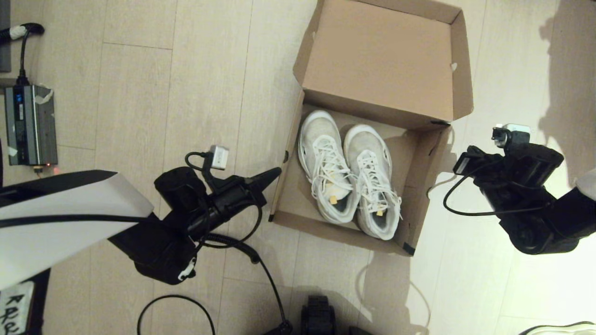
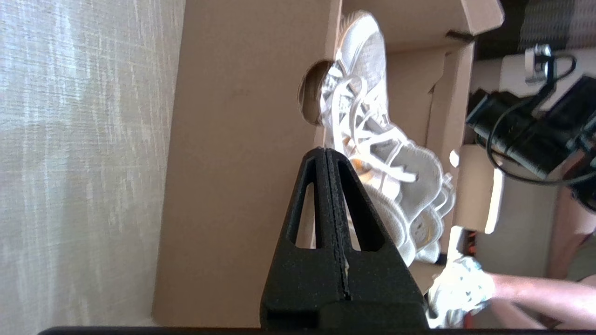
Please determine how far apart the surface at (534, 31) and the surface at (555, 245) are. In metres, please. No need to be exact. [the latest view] About 0.68 m apart.
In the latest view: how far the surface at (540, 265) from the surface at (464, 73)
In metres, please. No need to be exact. My estimate is 1.05 m.
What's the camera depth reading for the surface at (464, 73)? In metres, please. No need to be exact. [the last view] Approximately 0.33 m.
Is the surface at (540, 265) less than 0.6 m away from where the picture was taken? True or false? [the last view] false
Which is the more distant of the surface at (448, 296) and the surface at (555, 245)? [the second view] The surface at (555, 245) is deeper.
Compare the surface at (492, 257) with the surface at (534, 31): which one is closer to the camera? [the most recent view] I'd say the surface at (534, 31).
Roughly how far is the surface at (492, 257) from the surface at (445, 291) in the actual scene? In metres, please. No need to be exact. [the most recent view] Roughly 0.56 m.
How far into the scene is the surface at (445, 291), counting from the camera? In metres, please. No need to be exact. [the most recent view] Roughly 0.74 m.
